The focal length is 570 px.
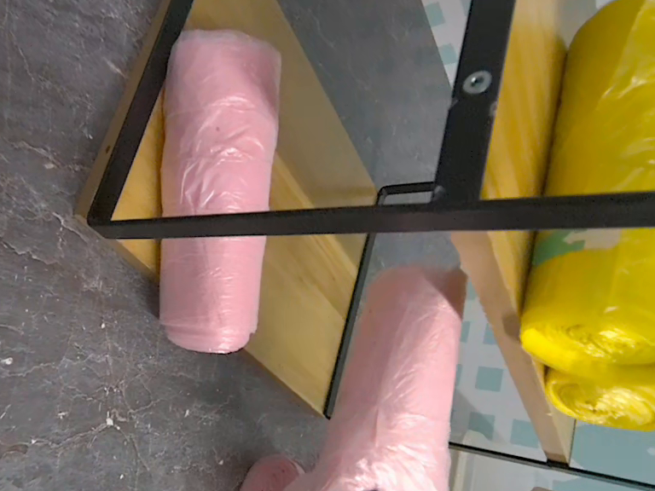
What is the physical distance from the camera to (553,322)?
0.734ft

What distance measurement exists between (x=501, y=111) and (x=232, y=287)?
0.136 meters

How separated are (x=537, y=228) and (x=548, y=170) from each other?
0.334ft

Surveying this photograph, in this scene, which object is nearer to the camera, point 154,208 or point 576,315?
point 576,315

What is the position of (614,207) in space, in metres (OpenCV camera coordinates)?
(0.063, -0.007, 0.160)

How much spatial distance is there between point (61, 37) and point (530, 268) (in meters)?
0.216

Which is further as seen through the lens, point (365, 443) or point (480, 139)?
point (365, 443)

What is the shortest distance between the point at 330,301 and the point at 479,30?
0.302 metres

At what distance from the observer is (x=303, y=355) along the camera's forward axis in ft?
1.459

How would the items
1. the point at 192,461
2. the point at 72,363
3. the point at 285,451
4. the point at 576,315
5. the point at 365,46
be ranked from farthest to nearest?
1. the point at 365,46
2. the point at 285,451
3. the point at 192,461
4. the point at 72,363
5. the point at 576,315

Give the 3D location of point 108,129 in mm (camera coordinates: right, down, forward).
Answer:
(-109, -56, 278)

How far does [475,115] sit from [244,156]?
0.416 ft

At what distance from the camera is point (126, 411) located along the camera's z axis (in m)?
0.287

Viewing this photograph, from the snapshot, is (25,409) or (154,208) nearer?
(25,409)

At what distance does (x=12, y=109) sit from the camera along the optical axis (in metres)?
0.226

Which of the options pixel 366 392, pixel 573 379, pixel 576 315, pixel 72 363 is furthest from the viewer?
pixel 366 392

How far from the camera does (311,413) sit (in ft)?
1.556

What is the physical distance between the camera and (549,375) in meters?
0.287

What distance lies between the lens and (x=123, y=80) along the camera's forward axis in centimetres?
28.7

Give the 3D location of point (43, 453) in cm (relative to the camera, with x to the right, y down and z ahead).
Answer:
(-13.0, 9.1, 23.7)

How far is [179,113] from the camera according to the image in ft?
0.923

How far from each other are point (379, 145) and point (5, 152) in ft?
1.342

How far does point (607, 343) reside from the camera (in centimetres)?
22.9
